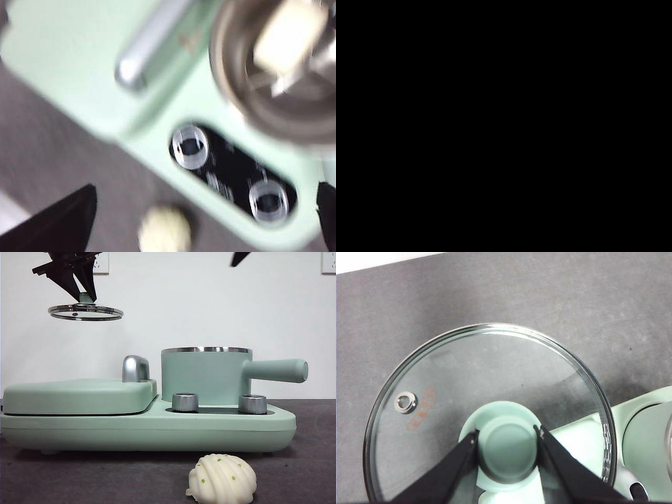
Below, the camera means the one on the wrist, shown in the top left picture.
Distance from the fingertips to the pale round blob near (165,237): 255 mm.
